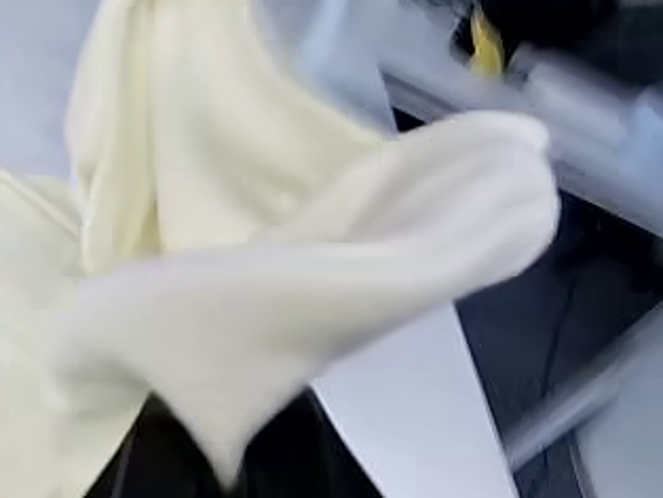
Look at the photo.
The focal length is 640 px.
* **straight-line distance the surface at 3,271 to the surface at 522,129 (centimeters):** 24
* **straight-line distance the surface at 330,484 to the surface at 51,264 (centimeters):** 25
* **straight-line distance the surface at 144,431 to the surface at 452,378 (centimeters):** 33
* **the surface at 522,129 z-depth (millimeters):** 81
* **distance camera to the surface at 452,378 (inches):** 15
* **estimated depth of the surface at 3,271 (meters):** 0.26
